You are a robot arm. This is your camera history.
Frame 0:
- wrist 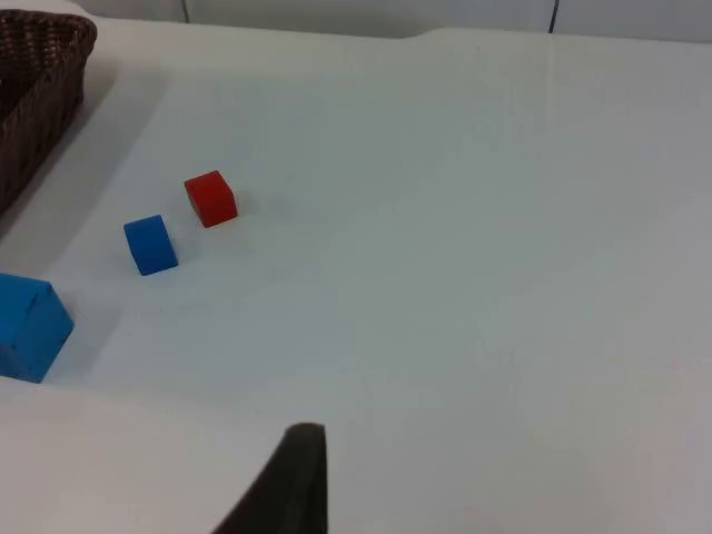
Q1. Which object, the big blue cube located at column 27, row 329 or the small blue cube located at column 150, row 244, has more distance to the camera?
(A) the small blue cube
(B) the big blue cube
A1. (A)

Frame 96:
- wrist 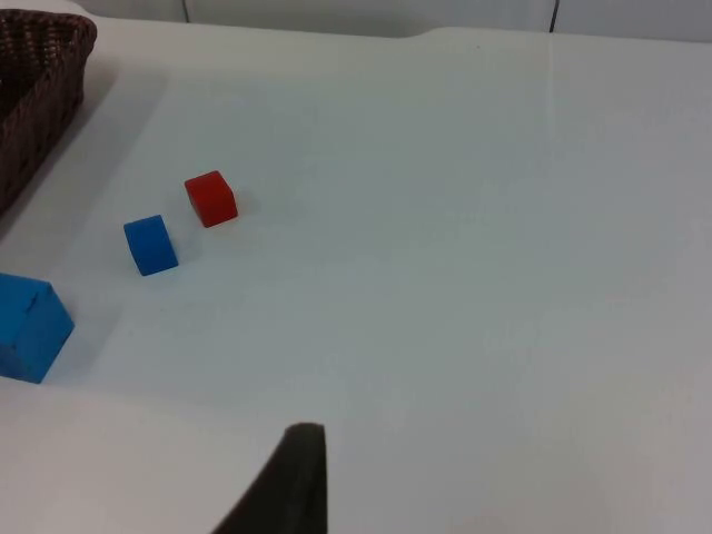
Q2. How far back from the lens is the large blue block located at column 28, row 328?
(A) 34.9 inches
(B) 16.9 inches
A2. (B)

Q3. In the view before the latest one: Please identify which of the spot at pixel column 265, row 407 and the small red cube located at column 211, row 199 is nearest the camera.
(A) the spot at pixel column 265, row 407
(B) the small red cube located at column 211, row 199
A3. (A)

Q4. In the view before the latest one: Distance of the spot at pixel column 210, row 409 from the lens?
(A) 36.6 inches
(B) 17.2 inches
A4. (B)

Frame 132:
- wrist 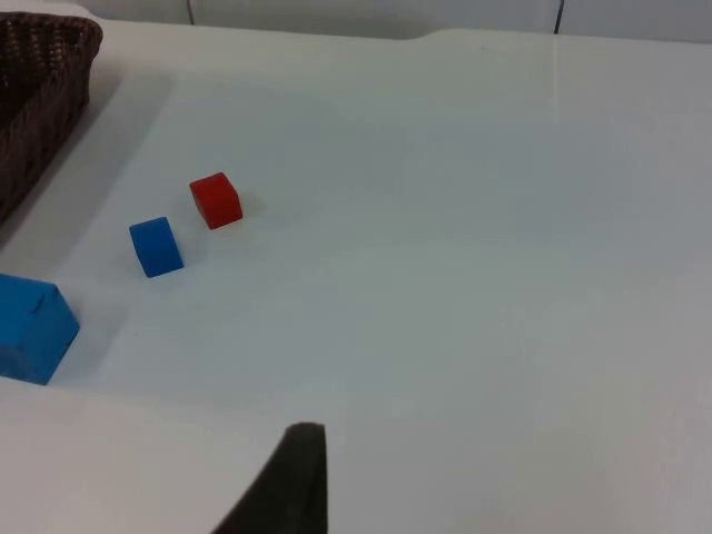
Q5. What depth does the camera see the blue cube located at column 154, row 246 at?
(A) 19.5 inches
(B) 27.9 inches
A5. (A)

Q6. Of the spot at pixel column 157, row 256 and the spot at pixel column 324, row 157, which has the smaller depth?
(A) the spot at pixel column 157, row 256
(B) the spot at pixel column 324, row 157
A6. (A)

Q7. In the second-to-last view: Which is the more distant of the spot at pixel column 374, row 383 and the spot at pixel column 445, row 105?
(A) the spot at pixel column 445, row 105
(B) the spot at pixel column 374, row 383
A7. (A)

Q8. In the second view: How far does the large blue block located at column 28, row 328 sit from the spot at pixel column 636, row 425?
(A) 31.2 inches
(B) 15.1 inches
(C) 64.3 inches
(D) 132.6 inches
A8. (B)

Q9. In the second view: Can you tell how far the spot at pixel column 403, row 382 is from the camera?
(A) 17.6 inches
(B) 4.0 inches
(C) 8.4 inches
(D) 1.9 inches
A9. (A)

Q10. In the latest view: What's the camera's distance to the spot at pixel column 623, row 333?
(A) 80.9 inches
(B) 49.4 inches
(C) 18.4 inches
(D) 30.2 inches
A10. (C)

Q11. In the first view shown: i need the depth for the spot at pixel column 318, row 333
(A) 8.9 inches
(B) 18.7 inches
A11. (B)

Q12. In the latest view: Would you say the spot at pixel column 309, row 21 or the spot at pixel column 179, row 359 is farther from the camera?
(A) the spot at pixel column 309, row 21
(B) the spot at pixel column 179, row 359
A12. (A)

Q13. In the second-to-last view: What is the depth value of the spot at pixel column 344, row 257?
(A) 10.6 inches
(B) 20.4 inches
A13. (B)

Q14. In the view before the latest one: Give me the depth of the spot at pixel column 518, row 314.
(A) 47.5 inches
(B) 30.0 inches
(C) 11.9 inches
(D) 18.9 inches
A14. (D)

